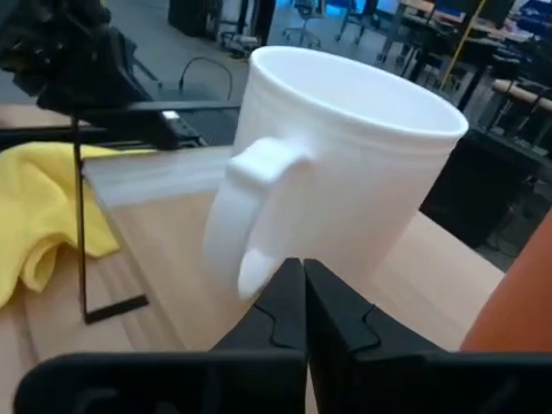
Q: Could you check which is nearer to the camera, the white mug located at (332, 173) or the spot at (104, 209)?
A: the white mug located at (332, 173)
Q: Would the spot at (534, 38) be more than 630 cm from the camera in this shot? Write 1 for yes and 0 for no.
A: 0
